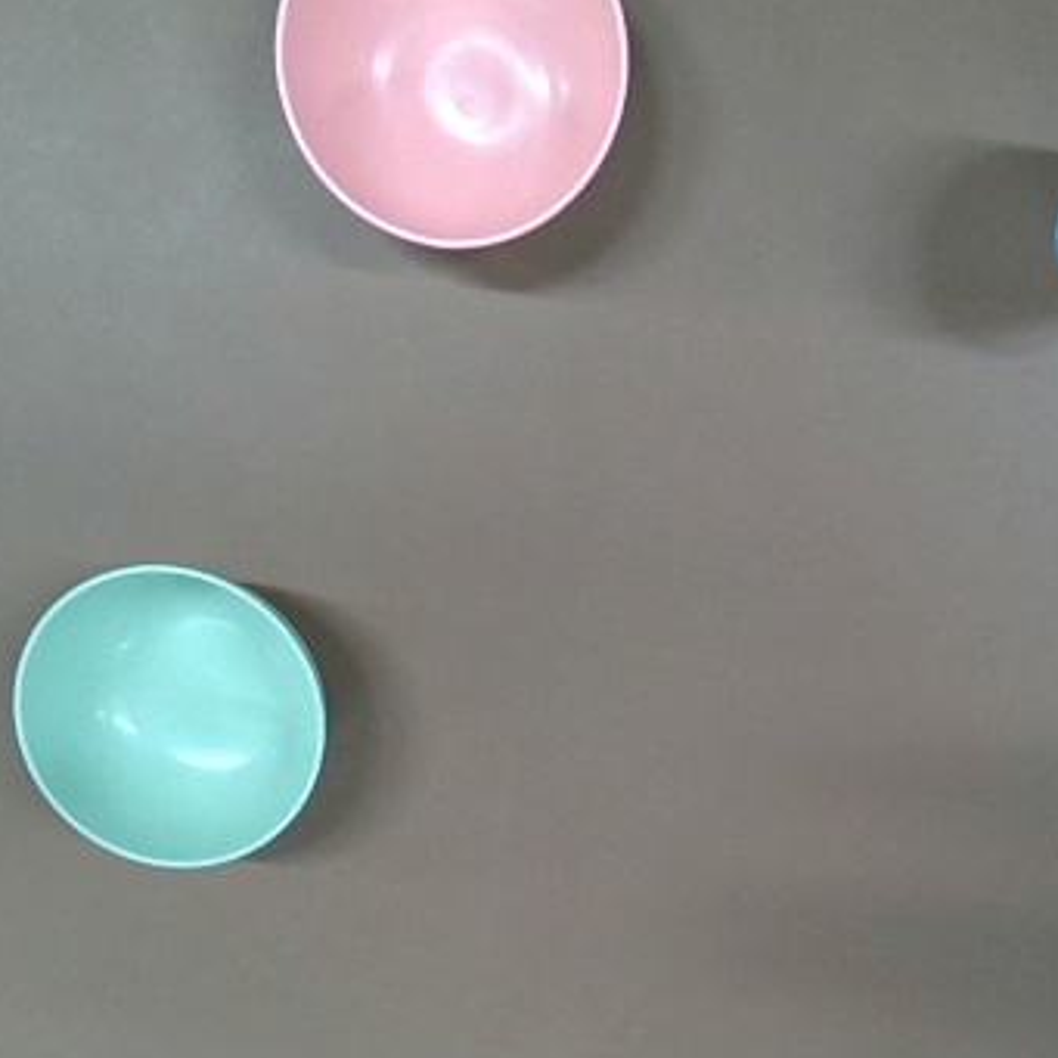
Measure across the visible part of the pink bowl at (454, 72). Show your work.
Actual size ≈ 13.6 cm
Edges: (280, 94), (625, 94)
Size in pixels = 625 − 280 = 345 px
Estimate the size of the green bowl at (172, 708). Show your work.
Actual size ≈ 13.5 cm
Edges: (17, 716), (324, 716)
Size in pixels = 324 − 17 = 307 px
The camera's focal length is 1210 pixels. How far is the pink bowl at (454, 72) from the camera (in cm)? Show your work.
Distance = focal length × actual size ÷ size in pixels = 1210 × 13.6 ÷ 345 = 47.7 cm
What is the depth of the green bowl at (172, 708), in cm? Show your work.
Distance = focal length × actual size ÷ size in pixels = 1210 × 13.5 ÷ 307 = 53.2 cm
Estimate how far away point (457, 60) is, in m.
0.501
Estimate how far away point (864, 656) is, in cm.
56.7
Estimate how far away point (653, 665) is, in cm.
56.9
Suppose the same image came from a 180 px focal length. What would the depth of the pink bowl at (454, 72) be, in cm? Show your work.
Distance = focal length × actual size ÷ size in pixels = 180 × 13.6 ÷ 345 = 7.1 cm
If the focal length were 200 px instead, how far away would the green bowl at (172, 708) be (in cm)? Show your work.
Distance = focal length × actual size ÷ size in pixels = 200 × 13.5 ÷ 307 = 8.8 cm
